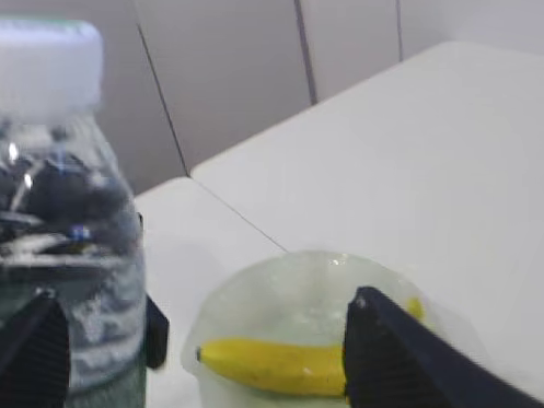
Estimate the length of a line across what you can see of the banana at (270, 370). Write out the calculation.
Actual span ≈ 4.0 cm
Edges: (269, 390), (273, 342)
Span in pixels = √((273 - 269)² + (390 - 342)²) = 48 px
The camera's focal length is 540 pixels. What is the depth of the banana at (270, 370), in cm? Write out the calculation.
Distance = focal length · actual span / span in pixels = 540 · 4.0 / 48 = 45.0 cm
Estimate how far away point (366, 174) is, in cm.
74.5
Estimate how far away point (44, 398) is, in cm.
10.2
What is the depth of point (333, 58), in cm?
143.5
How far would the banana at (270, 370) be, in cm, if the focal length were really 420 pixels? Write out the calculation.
Distance = focal length · actual span / span in pixels = 420 · 4.0 / 48 = 35.0 cm
